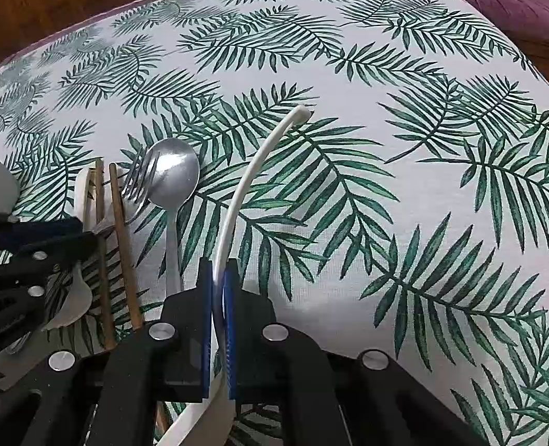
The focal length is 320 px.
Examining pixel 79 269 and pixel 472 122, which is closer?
pixel 79 269

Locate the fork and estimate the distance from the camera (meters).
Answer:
[135,183], 0.216 meters

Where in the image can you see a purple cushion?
[521, 6]

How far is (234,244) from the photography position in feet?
0.58

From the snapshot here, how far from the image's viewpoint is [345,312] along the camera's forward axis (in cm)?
14.8

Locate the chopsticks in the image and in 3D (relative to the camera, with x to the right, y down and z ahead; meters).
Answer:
(124,250), at (-0.093, 0.019, 0.184)

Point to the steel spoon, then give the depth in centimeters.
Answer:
(174, 172), 19.2 centimeters

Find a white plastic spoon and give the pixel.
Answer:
(251, 172)

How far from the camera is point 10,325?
3.64 inches

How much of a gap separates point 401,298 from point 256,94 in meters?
0.19

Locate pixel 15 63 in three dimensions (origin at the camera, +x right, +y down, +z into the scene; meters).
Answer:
(-0.668, -0.414, 0.555)

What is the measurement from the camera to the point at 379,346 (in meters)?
0.14

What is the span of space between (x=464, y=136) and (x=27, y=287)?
0.28 m

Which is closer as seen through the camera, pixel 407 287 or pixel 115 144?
pixel 407 287

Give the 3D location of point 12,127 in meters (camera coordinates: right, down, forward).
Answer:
(-0.364, -0.128, 0.324)

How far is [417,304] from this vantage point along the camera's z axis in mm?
143

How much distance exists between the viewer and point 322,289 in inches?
6.15

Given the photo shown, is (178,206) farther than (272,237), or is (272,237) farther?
(178,206)

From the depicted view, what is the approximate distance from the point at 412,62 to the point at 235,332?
0.28 m

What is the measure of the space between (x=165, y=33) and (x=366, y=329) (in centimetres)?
43.8

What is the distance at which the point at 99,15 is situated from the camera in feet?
3.25

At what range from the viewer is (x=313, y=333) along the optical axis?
14.4cm
